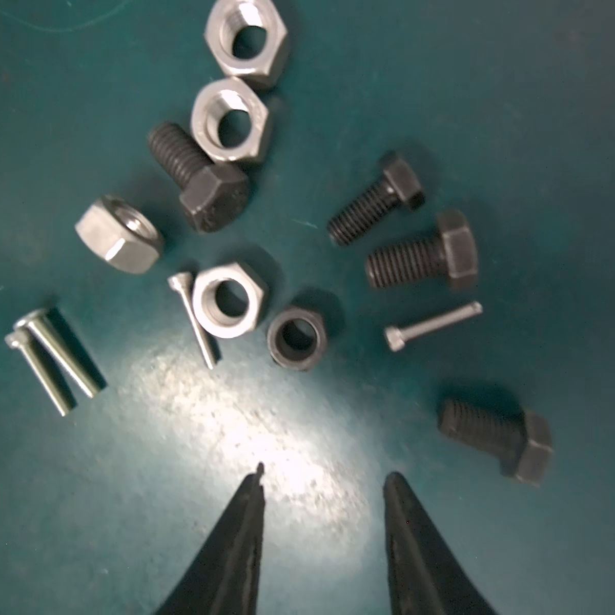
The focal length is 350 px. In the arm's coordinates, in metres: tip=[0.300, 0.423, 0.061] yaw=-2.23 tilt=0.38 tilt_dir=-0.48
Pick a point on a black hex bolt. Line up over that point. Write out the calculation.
Black hex bolt: pixel (396, 190)
Spot straight below the gripper: (322, 423)
Offset right in the image ≈ 0.024 m
Offset up in the image ≈ 0.080 m
Image right, in the arm's axes = (cos(yaw), sin(yaw)) = (cos(-2.23), sin(-2.23)) = (-0.612, -0.790)
Image up, in the arm's axes = (-sin(yaw), cos(yaw)) = (0.790, -0.612)
Move = offset right * image right + offset up * image up = 0.024 * (-0.612, -0.790) + 0.080 * (0.790, -0.612) = (0.049, -0.068) m
Goal = tip + move = (0.300, 0.423) + (0.049, -0.068) = (0.349, 0.355) m
Distance to move = sqrt(0.049^2 + (-0.068)^2) = 0.084 m
Lined up already (within 0.02 m)? 0.084 >= 0.02, so no
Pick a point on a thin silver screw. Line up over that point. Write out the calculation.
Thin silver screw: pixel (396, 336)
Spot straight below the gripper: (322, 423)
Offset right in the image ≈ 0.026 m
Offset up in the image ≈ 0.034 m
Image right, in the arm's axes = (cos(yaw), sin(yaw)) = (cos(-2.23), sin(-2.23)) = (-0.612, -0.790)
Image up, in the arm's axes = (-sin(yaw), cos(yaw)) = (0.790, -0.612)
Move = offset right * image right + offset up * image up = 0.026 * (-0.612, -0.790) + 0.034 * (0.790, -0.612) = (0.011, -0.041) m
Goal = tip + move = (0.300, 0.423) + (0.011, -0.041) = (0.311, 0.382) m
Distance to move = sqrt(0.011^2 + (-0.041)^2) = 0.042 m
Lined up already (within 0.02 m)? 0.042 >= 0.02, so no
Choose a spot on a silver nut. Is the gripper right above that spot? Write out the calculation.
Silver nut: pixel (225, 97)
Spot straight below the gripper: (322, 423)
Offset right in the image ≈ -0.031 m
Offset up in the image ≈ 0.110 m
Image right, in the arm's axes = (cos(yaw), sin(yaw)) = (cos(-2.23), sin(-2.23)) = (-0.612, -0.790)
Image up, in the arm's axes = (-sin(yaw), cos(yaw)) = (0.790, -0.612)
Move = offset right * image right + offset up * image up = -0.031 * (-0.612, -0.790) + 0.110 * (0.790, -0.612) = (0.106, -0.043) m
Goal = tip + move = (0.300, 0.423) + (0.106, -0.043) = (0.406, 0.380) m
Distance to move = sqrt(0.106^2 + (-0.043)^2) = 0.114 m
Lined up (within 0.02 m)? 0.114 >= 0.02, so no
